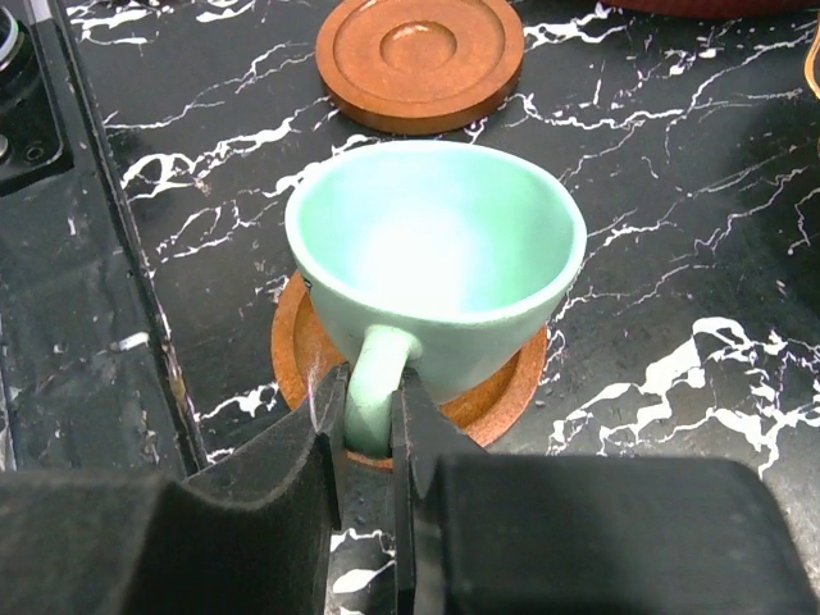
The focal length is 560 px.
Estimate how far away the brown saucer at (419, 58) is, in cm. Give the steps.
True size ≈ 10.2 cm
Edges: (318, 67), (519, 67)
Size in the image = 519 - 318 = 201 px
Depth = focal length * true size / size in the image = 560 * 10.2 / 201 = 28.4 cm
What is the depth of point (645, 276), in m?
0.236
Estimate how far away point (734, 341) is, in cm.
22.2
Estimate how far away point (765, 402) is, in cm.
21.1
